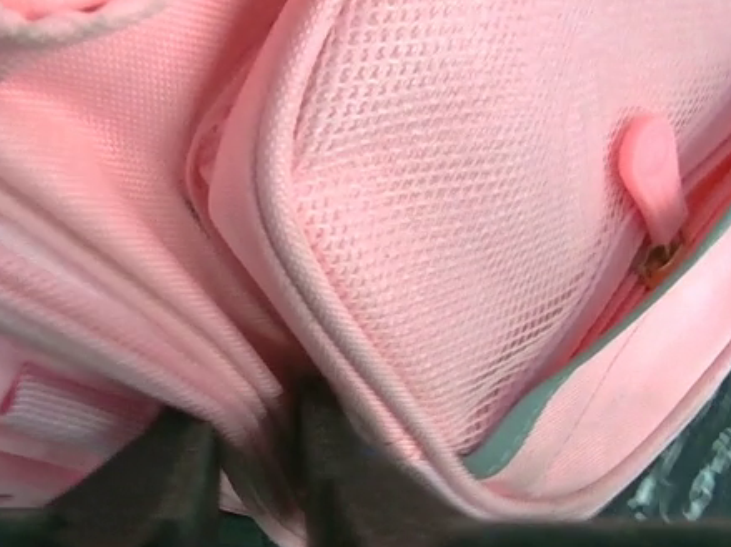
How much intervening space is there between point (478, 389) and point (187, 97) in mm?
74

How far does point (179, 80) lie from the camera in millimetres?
104

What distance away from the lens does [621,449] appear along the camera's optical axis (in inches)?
6.35

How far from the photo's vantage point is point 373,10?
0.107 meters

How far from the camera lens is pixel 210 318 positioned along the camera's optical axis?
10.7cm

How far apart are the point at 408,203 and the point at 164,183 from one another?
0.040 metres

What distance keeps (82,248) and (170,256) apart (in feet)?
0.045

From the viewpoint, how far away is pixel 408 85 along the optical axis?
114 mm

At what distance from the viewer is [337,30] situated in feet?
0.343

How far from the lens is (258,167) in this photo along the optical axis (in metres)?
0.102

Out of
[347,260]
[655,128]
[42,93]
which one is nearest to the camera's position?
[42,93]

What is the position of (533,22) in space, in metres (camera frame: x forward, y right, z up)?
(0.127, 0.028, 0.042)

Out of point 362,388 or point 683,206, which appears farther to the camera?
point 683,206

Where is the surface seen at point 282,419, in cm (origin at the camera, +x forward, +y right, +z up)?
(11.8, -1.4, -2.4)

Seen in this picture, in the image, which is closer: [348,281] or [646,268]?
[348,281]

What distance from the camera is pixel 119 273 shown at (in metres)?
0.098

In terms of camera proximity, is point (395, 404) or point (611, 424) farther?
point (611, 424)

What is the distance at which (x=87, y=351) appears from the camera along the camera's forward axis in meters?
0.095

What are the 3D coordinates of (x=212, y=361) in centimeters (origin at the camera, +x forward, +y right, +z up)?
(10.7, -2.3, -1.3)

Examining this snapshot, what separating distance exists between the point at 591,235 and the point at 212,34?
0.276ft

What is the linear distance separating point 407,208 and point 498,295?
0.028 m

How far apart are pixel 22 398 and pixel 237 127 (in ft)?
0.163

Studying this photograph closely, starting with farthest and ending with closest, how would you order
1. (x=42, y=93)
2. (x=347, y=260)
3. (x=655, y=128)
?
(x=655, y=128)
(x=347, y=260)
(x=42, y=93)
